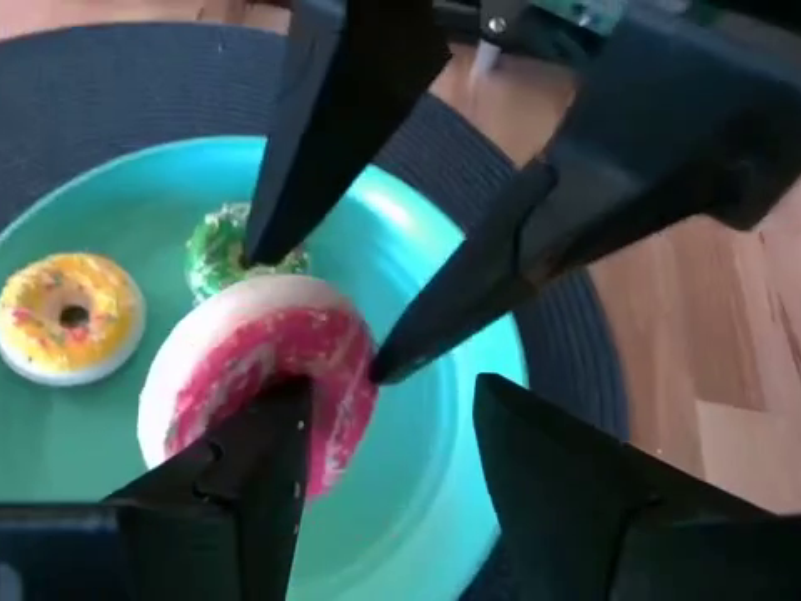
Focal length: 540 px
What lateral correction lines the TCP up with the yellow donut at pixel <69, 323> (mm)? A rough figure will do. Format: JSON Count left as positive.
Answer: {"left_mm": 111}
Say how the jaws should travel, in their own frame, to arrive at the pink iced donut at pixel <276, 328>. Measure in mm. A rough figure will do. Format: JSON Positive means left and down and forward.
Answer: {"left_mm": 23, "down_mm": -21, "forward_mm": -14}
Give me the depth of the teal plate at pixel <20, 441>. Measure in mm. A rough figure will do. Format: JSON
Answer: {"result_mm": 179}
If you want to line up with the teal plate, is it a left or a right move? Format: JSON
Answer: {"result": "left"}
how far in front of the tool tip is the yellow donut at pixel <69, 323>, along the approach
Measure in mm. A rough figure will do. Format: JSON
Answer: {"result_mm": 79}
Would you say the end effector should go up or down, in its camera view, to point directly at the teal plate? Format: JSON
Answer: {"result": "down"}
